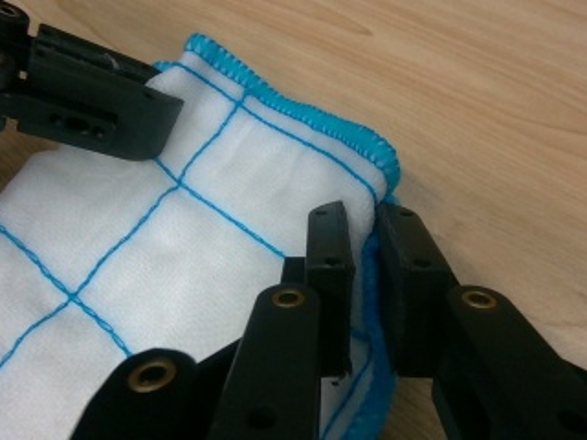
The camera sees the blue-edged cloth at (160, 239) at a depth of 10.8 cm.
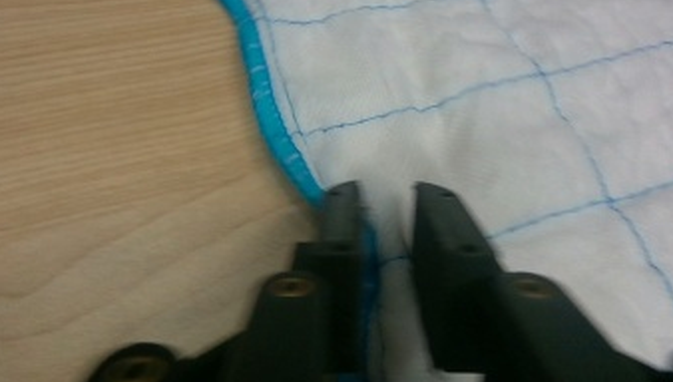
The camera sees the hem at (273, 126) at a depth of 11.7 cm.
